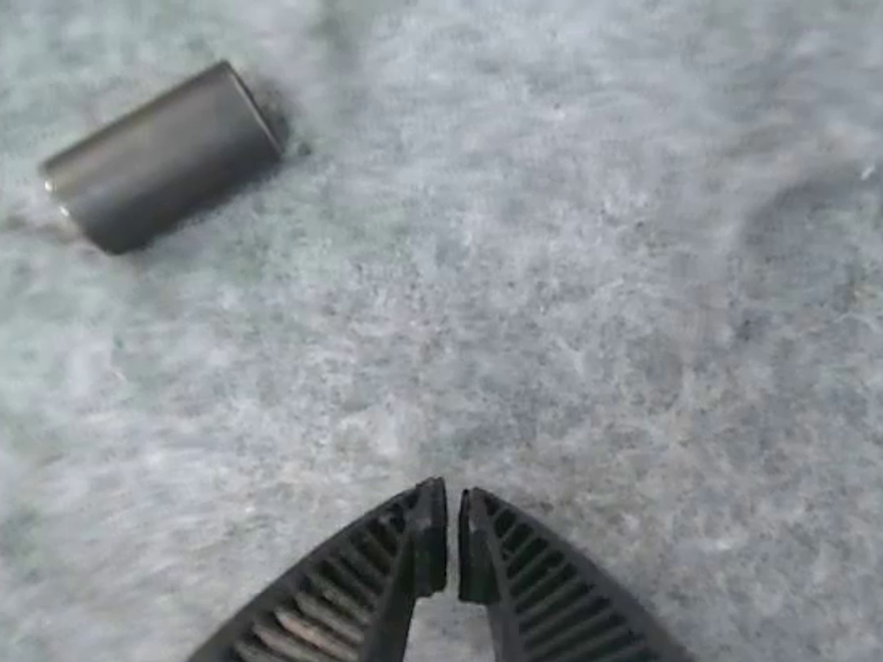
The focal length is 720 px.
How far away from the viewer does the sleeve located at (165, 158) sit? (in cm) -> 11.8cm.
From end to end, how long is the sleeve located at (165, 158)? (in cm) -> 3.5cm.
